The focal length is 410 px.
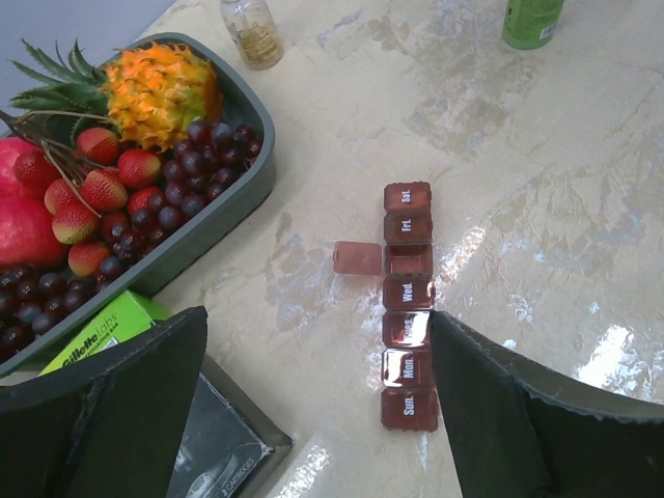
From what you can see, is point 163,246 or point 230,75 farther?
point 230,75

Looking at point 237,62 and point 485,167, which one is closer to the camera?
point 485,167

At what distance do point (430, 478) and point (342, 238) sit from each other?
203 millimetres

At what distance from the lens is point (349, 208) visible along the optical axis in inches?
15.01

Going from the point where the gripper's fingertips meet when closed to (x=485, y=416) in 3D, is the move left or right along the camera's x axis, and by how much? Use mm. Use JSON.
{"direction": "right", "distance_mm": 42}

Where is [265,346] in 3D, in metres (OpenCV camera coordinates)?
(-0.063, 0.080, 0.345)

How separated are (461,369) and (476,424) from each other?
0.051ft

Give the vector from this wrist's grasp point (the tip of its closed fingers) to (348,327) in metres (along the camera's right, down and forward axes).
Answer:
(0.016, 0.038, 0.189)

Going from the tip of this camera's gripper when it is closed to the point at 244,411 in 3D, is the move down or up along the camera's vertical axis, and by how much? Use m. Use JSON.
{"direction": "down", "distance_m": 0.088}

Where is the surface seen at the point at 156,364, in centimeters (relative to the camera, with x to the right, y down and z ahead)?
(-4.8, 3.0, 10.6)

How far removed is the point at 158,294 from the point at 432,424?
0.27 m

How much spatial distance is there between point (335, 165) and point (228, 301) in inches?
6.55

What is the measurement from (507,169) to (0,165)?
484 millimetres

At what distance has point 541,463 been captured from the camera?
6.8 cm

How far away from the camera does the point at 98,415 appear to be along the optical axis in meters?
0.08

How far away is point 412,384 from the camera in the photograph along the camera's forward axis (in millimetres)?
288

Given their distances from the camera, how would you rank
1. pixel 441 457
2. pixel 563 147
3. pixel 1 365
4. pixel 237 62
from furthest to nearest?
pixel 237 62, pixel 563 147, pixel 1 365, pixel 441 457

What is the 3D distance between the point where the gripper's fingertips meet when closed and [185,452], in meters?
0.19

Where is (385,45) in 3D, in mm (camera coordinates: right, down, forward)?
(53, -233, 453)

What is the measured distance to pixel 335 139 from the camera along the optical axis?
41.5 cm

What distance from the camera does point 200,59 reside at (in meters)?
0.39

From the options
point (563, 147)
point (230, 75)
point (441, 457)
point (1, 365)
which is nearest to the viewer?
point (441, 457)

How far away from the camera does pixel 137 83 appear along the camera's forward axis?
0.36 m

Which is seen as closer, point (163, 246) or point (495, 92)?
point (163, 246)

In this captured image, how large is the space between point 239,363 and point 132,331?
0.09 m

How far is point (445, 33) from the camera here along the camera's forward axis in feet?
1.45

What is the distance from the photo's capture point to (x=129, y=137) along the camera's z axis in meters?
0.39
